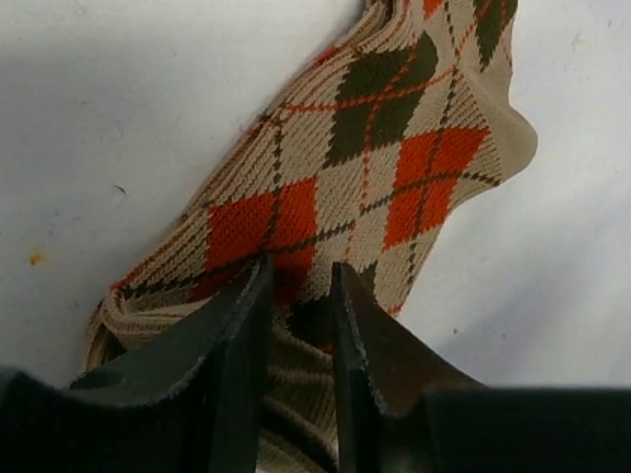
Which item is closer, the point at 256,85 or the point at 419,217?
the point at 256,85

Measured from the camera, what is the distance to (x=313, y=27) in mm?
163

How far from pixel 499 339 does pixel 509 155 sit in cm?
8.2

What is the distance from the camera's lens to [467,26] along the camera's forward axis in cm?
20.1

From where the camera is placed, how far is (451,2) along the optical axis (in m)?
0.19

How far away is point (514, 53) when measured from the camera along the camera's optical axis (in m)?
0.24

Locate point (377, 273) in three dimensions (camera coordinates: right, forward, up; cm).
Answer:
(1.9, 18.1, -1.1)

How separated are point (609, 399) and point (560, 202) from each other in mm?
273

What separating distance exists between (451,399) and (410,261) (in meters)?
0.15

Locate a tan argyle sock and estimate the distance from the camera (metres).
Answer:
(417, 124), 0.185 metres

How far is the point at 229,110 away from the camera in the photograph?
0.15m

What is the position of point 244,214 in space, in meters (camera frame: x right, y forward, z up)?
(-0.017, 0.145, 0.005)

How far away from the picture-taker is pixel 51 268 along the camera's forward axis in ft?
0.40

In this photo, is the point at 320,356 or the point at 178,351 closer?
the point at 178,351

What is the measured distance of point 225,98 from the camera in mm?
145

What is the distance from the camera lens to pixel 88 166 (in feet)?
0.41

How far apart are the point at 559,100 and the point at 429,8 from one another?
0.398 feet

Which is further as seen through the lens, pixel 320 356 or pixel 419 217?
pixel 419 217
